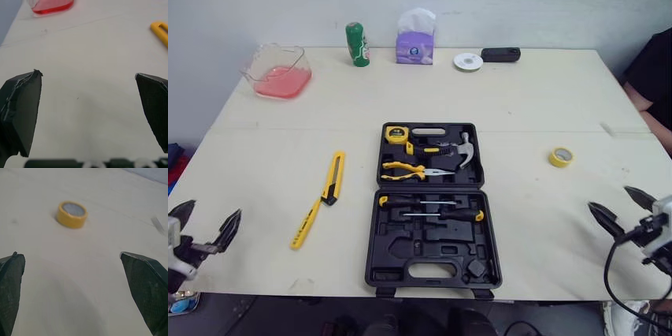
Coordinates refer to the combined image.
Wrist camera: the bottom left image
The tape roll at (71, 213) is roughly 1.7 inches across.
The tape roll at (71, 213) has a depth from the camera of 8.1 inches.
